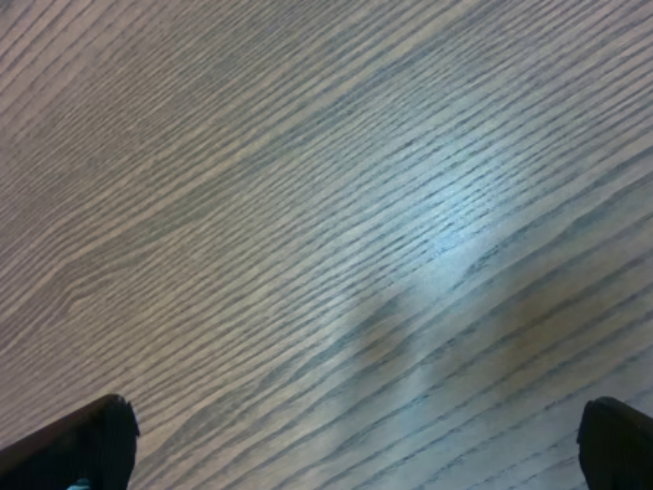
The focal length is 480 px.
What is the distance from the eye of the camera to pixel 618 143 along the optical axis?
0.572 ft

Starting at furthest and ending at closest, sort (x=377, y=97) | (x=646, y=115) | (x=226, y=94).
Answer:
(x=226, y=94) > (x=377, y=97) > (x=646, y=115)

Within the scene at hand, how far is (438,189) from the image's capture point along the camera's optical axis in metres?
0.197

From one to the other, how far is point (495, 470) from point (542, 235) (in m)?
0.096

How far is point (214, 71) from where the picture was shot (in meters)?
0.234

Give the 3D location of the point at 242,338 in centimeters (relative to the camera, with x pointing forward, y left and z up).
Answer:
(22.5, 3.9, -4.4)

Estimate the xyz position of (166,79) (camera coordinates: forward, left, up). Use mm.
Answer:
(244, 80, 83)

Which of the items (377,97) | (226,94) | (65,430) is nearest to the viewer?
(65,430)

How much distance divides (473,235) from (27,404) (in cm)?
25.2

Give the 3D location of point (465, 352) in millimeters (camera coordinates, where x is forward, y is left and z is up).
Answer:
(191, -57, -44)

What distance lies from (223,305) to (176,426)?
65 millimetres

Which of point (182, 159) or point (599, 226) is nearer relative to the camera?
point (599, 226)

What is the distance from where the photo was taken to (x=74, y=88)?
0.263m

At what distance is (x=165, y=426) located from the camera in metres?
0.238

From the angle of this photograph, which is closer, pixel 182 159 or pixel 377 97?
pixel 377 97

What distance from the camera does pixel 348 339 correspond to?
8.19 inches

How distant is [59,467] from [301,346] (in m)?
0.145

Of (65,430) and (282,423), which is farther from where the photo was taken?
(282,423)

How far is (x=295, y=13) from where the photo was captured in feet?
0.726

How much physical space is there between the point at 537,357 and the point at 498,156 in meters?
0.082

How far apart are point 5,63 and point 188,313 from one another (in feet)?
0.600

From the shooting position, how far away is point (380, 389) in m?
0.203

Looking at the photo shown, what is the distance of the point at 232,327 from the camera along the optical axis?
0.745ft
